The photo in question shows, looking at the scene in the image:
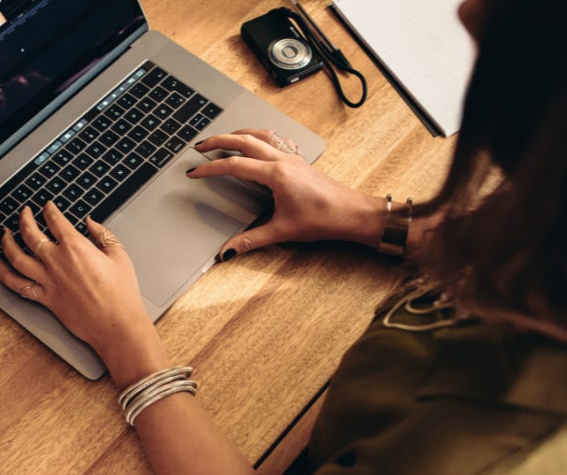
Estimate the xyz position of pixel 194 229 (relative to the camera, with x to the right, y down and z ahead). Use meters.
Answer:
(-0.11, -0.01, 0.78)

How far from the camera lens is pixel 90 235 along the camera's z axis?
76cm

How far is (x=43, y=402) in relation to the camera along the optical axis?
2.23 ft

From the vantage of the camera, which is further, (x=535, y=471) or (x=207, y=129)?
(x=207, y=129)

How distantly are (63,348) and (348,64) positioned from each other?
20.7 inches

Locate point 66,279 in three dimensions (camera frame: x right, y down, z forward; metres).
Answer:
(-0.24, 0.05, 0.71)

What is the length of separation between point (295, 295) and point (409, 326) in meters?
0.16

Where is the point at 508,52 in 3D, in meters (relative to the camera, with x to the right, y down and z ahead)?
(0.19, -0.16, 0.60)

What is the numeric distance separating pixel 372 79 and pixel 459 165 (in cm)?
30

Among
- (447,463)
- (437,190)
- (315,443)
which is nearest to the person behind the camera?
(447,463)

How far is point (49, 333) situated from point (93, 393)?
81mm

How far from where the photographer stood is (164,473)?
25.3 inches

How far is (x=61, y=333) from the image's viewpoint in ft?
2.31

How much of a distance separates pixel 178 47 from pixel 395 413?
57cm

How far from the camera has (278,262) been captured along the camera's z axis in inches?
31.0

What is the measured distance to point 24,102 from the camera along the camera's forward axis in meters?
0.80

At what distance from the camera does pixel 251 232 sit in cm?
77

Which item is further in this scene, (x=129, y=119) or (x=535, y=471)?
(x=129, y=119)

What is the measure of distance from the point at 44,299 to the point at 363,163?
43 cm

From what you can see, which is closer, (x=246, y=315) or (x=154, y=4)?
(x=246, y=315)

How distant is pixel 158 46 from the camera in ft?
2.92

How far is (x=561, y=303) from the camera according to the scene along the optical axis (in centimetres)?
60

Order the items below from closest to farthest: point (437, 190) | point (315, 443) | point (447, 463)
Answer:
point (447, 463)
point (315, 443)
point (437, 190)
